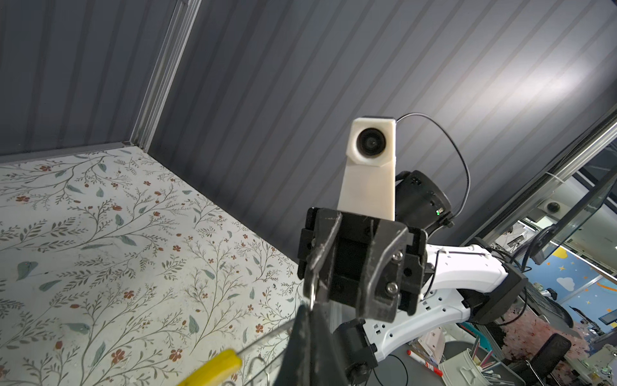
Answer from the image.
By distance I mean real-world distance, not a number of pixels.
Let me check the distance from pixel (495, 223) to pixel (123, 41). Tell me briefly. Best guess: 105.1 cm.
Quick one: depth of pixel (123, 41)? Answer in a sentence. The camera is 50.2 cm from pixel (123, 41).
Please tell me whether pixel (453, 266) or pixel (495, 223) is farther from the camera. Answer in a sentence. The more distant is pixel (495, 223).
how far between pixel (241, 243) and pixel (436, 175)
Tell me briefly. Estimated: 58.7 cm.
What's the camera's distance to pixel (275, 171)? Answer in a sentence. It's 68.0 cm away.
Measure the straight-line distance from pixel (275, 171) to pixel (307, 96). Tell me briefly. Roughly 22.7 cm in a straight line.
